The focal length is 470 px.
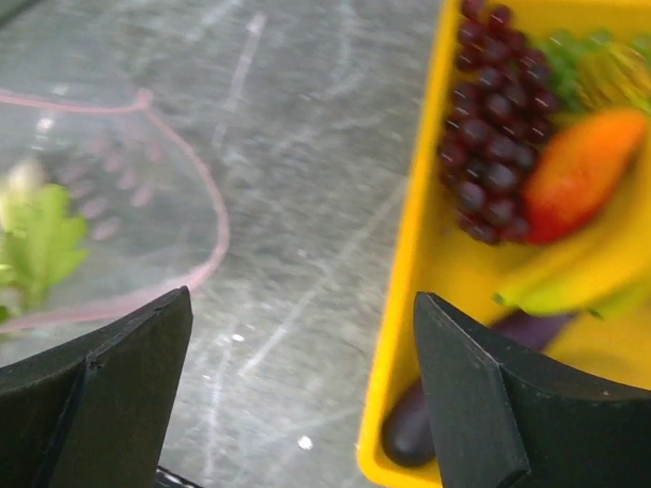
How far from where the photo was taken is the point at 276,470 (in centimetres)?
39.5

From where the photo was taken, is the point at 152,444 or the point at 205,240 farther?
the point at 205,240

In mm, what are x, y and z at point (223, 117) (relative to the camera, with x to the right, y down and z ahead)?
(-97, -121, 442)

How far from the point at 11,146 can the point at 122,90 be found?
5.53 inches

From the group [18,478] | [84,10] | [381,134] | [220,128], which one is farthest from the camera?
[84,10]

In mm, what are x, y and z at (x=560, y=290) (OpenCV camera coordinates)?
(148, 29, 292)

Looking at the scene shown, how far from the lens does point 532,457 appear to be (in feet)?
0.219

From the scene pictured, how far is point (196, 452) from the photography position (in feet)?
1.347

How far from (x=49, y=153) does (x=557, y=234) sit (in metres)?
0.483

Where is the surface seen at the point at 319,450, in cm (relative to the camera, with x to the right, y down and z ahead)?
(-0.6, 17.3, 39.0)

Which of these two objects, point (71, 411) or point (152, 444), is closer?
point (71, 411)

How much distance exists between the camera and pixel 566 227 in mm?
327

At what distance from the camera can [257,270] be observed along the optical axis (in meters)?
0.418

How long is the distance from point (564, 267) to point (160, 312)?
28.1 cm

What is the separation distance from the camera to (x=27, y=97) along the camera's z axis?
49.0 cm

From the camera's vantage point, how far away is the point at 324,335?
400mm

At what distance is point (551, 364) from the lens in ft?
0.281

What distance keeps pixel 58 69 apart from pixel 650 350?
1.996 ft

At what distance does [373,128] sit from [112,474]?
1.188 feet

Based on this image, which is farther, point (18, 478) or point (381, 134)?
point (381, 134)

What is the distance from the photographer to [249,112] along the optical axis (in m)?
0.437

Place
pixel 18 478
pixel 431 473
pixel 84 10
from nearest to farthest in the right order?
pixel 18 478 → pixel 431 473 → pixel 84 10

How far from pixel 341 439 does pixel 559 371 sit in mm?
337
